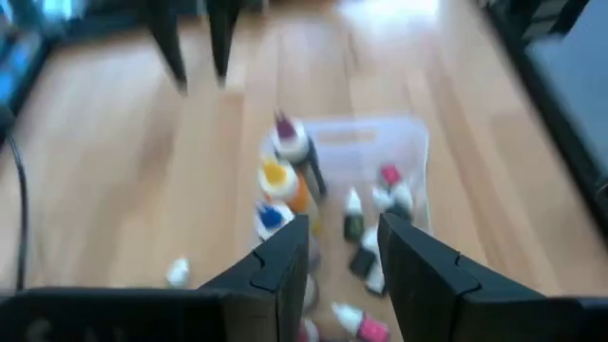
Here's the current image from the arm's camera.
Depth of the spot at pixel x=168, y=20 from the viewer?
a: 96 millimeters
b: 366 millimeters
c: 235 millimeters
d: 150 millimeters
c
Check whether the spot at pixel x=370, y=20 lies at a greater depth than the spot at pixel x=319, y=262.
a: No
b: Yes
b
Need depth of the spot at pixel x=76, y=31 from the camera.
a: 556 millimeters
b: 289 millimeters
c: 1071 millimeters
a
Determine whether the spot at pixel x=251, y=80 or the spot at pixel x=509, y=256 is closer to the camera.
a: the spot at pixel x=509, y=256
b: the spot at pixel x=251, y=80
a
